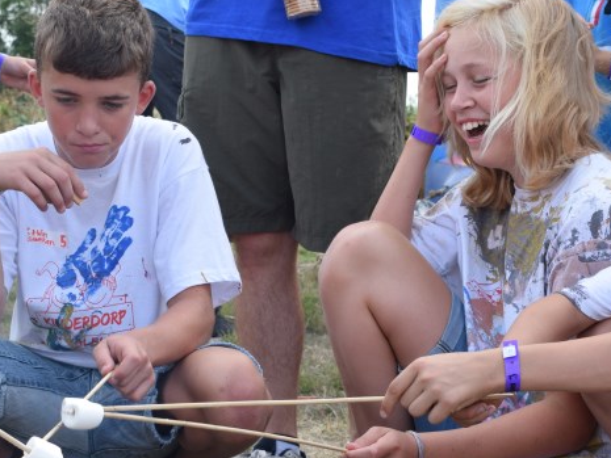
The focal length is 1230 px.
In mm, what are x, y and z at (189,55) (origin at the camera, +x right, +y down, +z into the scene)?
(-350, -525, 3750)

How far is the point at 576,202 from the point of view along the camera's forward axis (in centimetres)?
271

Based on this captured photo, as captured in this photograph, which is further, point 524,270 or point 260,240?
point 260,240

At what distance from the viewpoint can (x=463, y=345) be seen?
9.81 feet

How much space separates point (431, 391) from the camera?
7.59 ft

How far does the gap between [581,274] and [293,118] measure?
3.93 ft

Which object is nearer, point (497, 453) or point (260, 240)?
point (497, 453)

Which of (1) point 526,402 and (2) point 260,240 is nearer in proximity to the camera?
(1) point 526,402

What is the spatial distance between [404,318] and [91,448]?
2.67 feet

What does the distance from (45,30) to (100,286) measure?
0.65m

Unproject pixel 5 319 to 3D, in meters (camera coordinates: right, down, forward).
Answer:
(-1.31, 0.40, 5.43)

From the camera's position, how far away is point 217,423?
289 cm

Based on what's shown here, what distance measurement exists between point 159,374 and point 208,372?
18 cm

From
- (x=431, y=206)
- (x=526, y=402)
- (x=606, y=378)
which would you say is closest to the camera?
(x=606, y=378)

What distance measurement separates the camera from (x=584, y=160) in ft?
9.26

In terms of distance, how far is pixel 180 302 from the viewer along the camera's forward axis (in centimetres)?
299

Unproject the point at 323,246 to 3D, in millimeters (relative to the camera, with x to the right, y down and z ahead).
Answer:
(53, 49, 3533)

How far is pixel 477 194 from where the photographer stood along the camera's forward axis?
3.06 meters

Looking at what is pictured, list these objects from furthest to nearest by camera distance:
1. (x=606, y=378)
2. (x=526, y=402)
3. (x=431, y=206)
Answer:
(x=431, y=206) > (x=526, y=402) > (x=606, y=378)

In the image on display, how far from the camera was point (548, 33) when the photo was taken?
293cm

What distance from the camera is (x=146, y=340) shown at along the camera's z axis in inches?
112

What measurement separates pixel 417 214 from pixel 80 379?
977 mm

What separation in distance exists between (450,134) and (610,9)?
1.54 metres
